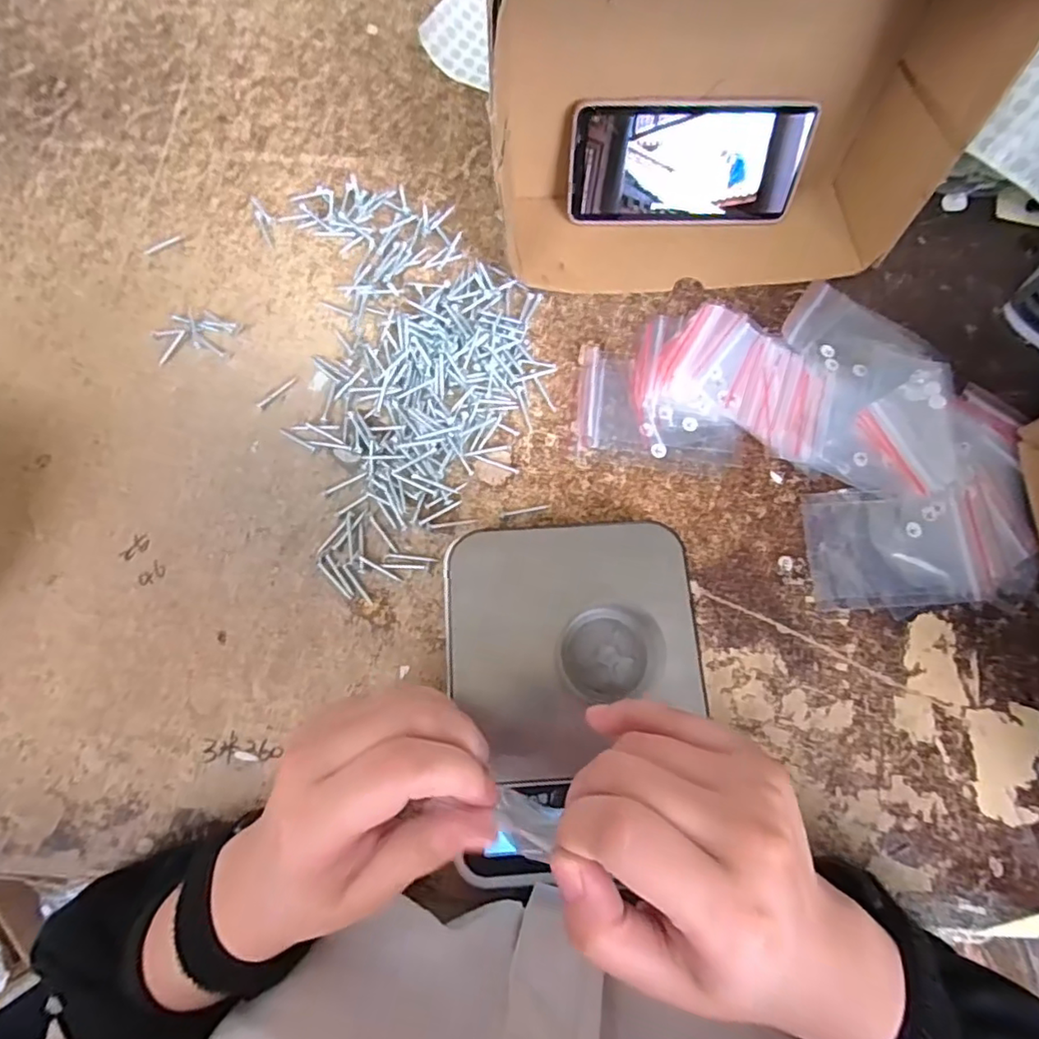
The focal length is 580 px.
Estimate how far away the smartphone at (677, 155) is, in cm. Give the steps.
Opposite edges: (569, 162), (803, 162)
Real size across the view ~ 16.8 cm
Size in the image = 803 - 569 = 234 px
Depth = focal length * real size / size in the image = 580 * 16.8 / 234 = 41.6 cm
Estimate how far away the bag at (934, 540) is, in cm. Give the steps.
Opposite edges: (807, 555), (1034, 544)
Real size across the view ~ 14.8 cm
Size in the image = sqrt((1034 - 807)**2 + (555 - 544)**2) = 227 px
Depth = focal length * real size / size in the image = 580 * 14.8 / 227 = 37.8 cm
